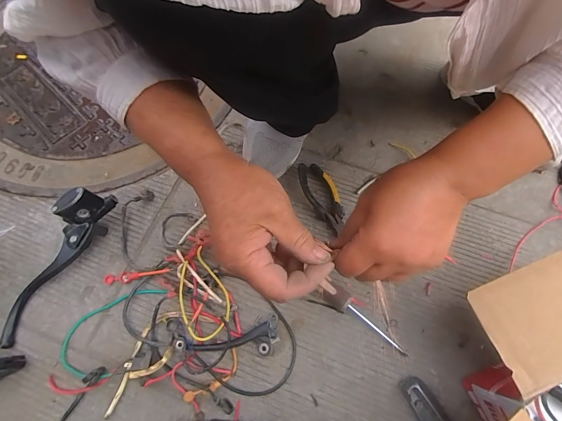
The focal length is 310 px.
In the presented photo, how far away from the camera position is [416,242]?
0.23 m

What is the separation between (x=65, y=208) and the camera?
44.2 cm

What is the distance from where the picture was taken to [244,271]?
220 mm

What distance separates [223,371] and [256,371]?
0.04 metres

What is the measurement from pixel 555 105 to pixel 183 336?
454 mm

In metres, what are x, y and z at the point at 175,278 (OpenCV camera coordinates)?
(-0.150, 0.097, 0.463)

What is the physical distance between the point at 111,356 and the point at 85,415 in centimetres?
7.1

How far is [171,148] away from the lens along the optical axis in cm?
24.3

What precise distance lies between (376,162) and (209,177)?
346 millimetres

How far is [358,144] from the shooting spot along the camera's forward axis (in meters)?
0.52

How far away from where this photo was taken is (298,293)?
224 mm

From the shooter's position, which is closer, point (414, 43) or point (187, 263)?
point (187, 263)

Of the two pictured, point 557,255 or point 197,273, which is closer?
point 557,255

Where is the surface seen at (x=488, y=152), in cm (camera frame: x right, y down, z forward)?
(14.8, -4.1, 20.9)

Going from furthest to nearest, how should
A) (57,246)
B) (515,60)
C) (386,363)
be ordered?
(57,246) > (386,363) > (515,60)

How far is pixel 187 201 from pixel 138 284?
5.50 inches

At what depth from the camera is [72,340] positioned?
0.45 metres

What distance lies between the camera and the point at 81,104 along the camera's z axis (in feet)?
1.98

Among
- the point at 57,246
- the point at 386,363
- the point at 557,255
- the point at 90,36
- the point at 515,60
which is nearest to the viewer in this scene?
the point at 515,60

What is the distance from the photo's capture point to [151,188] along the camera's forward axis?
524mm

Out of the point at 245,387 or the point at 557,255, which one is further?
the point at 245,387

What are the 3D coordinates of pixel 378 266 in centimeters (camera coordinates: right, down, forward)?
(7.9, 4.5, 24.4)

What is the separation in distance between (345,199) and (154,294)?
0.32 meters
